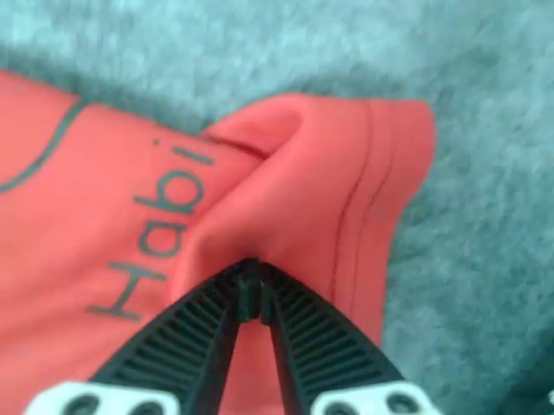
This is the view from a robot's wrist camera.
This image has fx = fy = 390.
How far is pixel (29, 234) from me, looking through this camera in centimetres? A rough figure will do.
roughly 11 centimeters

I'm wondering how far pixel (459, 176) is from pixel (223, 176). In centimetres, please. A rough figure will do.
roughly 7 centimeters

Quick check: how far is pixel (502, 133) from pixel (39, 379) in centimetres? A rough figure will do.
roughly 16 centimeters

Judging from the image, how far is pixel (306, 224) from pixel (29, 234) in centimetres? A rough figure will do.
roughly 8 centimeters

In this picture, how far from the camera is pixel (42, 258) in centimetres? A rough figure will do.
roughly 11 centimeters

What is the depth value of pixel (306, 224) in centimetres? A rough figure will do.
roughly 12 centimeters

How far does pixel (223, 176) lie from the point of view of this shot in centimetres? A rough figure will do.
roughly 11 centimeters

